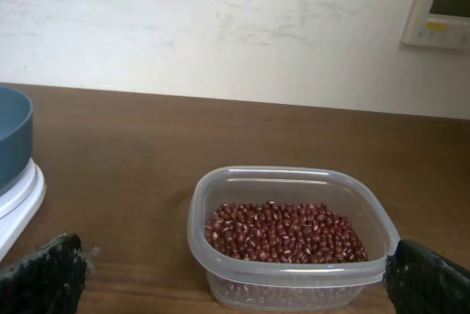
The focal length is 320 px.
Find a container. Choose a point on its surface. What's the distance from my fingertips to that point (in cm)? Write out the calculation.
Where the fingertips would meet: pixel (239, 253), depth ≈ 9.5 cm
Container: pixel (255, 285), depth ≈ 23.1 cm
Forward = object depth − fingertip depth = 23.1 − 9.5 = 13.6 cm
Right of the fingertips ≈ 1.1 cm
Down from the fingertips ≈ 7.3 cm
Distance = √(forward² + right² + down²) = √(13.6² + 1.1² + 7.3²) = 15.5 cm
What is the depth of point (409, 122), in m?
0.627
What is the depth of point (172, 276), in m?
0.278
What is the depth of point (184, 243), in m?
0.312
